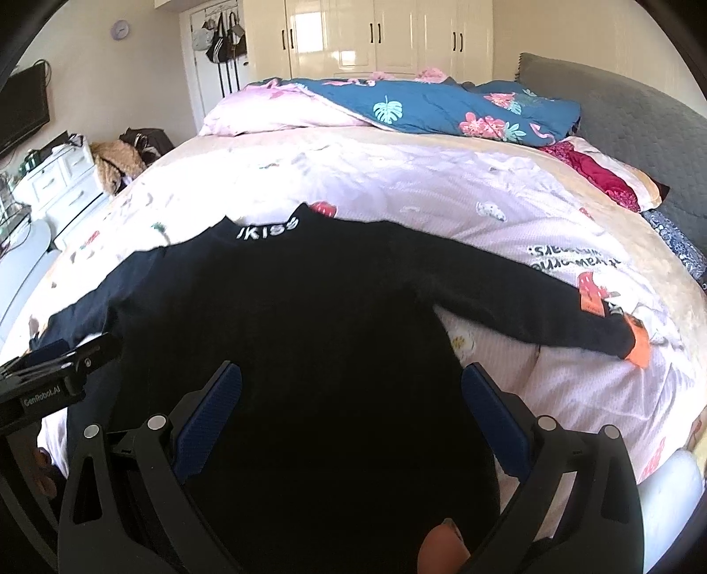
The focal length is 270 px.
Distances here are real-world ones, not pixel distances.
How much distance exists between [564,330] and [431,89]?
988 mm

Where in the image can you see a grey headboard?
[619,115]

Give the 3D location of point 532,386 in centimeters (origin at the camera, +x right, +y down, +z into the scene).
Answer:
(15.2, 8.1, 18.0)

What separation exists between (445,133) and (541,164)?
1.271 feet

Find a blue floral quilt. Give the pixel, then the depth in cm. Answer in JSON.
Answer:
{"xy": [442, 111], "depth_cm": 80.8}

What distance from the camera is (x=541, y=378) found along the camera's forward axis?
0.601 feet

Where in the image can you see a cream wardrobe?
[375,40]

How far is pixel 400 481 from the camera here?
5.75 inches

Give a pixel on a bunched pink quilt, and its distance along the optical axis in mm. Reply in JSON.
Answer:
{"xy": [274, 111], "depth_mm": 971}

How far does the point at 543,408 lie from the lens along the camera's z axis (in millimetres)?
164

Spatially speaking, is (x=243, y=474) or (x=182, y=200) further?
(x=182, y=200)

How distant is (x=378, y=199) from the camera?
453 mm

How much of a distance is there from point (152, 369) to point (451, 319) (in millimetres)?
307

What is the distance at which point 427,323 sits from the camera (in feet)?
0.790

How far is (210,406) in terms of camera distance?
0.080 m

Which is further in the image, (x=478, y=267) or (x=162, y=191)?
(x=162, y=191)

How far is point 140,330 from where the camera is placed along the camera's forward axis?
24.7 cm

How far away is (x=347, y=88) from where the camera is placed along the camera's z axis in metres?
0.906

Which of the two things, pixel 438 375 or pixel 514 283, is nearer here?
pixel 438 375

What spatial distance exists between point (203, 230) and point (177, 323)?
213 mm

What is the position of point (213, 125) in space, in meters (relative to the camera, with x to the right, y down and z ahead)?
(-0.676, -0.806, 1.020)
